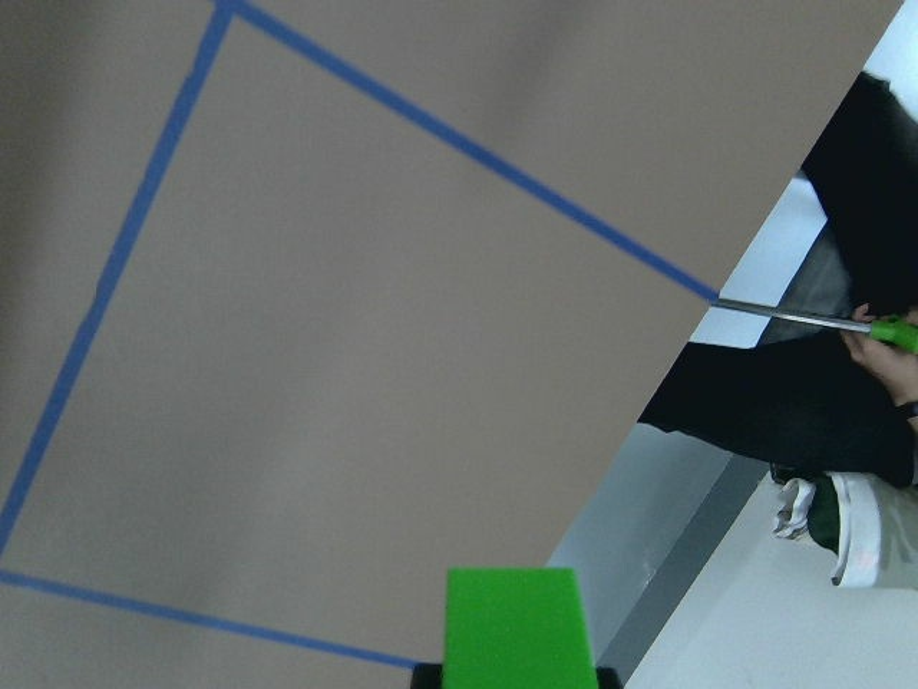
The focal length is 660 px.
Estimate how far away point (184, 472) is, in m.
0.457
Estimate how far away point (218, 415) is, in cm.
45.0
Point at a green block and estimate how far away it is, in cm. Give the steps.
Pixel: (518, 635)
Edges: (446, 628), (585, 628)
Size in the image = 585 - 446 = 139 px
Physical size ~ 3.0 cm
Depth = focal length * physical size / size in the image = 660 * 3.0 / 139 = 14.2 cm
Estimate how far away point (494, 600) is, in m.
0.150
